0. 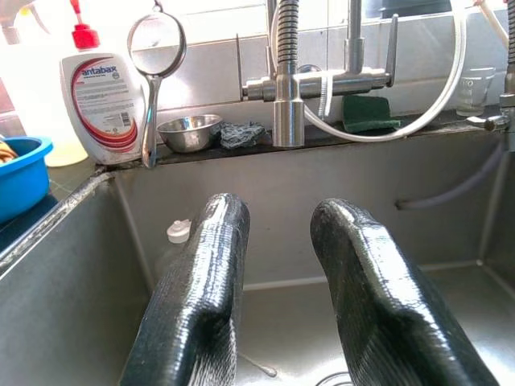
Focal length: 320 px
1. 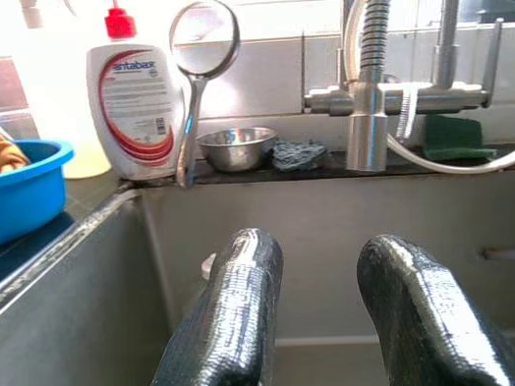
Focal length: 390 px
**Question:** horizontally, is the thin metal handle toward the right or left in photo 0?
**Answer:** left

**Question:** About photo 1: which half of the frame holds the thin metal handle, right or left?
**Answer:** right

